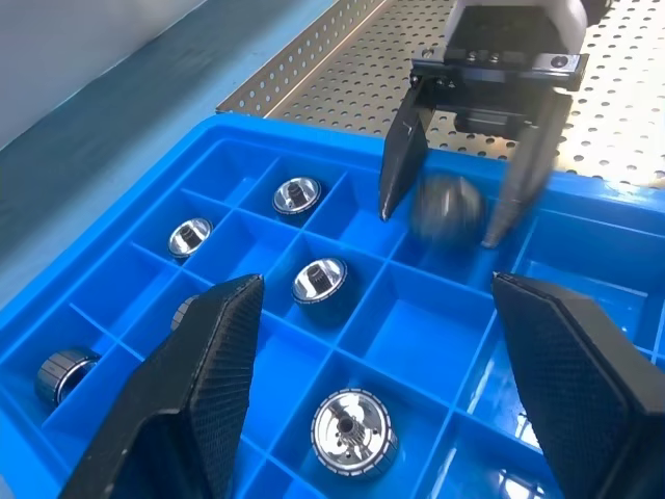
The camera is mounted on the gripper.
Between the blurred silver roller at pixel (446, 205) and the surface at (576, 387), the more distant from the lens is the blurred silver roller at pixel (446, 205).
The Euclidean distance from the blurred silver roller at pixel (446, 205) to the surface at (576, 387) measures 14.0 centimeters.
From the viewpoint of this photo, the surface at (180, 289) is 24.7 centimeters away.
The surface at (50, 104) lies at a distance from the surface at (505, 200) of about 56.4 centimeters.
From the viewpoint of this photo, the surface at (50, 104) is 50.0 centimeters away.
